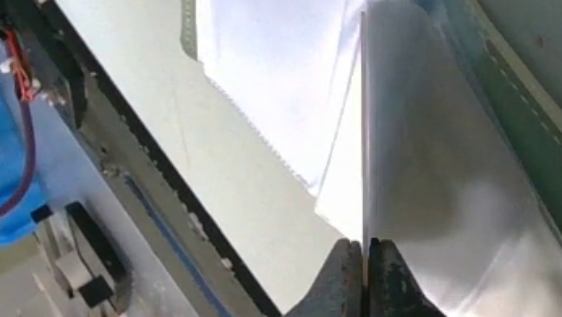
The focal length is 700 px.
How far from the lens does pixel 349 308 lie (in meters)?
0.101

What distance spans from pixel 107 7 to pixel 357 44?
7.45 inches

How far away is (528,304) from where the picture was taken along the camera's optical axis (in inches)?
5.42

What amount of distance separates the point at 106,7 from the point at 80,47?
0.252 feet

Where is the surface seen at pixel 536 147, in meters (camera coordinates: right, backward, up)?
(0.049, -0.128, 0.002)

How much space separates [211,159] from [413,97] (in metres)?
0.176

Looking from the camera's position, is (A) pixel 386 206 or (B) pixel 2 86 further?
(B) pixel 2 86

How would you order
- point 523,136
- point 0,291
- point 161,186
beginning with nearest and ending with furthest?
point 523,136 → point 161,186 → point 0,291

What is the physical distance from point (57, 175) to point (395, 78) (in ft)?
1.865

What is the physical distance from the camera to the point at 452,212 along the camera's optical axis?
0.451 ft

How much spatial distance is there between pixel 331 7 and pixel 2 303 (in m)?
2.055

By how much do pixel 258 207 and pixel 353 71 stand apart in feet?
0.448

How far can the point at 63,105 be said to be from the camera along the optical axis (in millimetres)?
444

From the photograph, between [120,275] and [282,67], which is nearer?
[282,67]

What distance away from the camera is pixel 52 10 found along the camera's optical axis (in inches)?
15.41

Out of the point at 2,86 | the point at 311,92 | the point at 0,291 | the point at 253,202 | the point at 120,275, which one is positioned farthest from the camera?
the point at 0,291

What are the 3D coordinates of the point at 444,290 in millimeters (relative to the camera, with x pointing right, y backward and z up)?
(35, -145, -28)

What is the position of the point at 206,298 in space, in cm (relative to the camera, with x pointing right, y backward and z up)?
(-4.2, -41.6, -8.2)

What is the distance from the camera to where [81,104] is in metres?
0.426

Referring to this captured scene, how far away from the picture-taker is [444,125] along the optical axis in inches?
5.23

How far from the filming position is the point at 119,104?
38.0 centimetres

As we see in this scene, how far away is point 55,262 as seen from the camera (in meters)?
0.951
